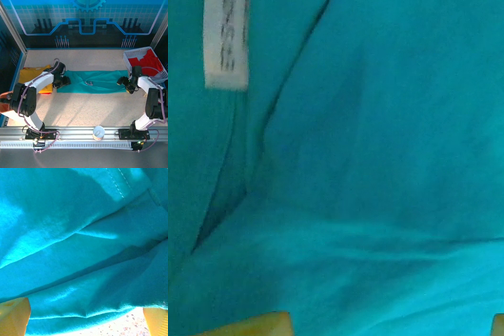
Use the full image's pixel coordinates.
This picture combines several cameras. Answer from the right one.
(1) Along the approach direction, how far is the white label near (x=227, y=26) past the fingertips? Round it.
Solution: Roughly 5cm ahead of the tips.
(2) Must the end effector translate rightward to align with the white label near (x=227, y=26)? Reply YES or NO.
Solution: NO.
